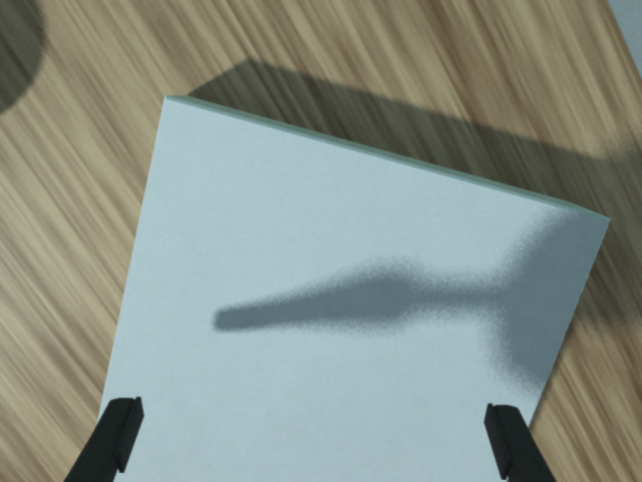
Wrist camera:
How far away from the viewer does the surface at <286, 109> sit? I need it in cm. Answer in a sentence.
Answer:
I'd estimate 18.5 centimetres.
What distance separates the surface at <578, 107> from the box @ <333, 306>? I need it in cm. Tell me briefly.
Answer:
Best guess: 10.0 centimetres.
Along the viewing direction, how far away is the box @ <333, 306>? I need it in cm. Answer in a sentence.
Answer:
It's 17.1 centimetres away.
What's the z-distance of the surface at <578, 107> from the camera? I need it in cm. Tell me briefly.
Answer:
Roughly 18.8 centimetres.
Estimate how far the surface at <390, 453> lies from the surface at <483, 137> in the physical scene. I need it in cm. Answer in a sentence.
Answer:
They're about 10.3 centimetres apart.
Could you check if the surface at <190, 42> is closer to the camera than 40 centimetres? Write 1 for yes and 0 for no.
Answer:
1
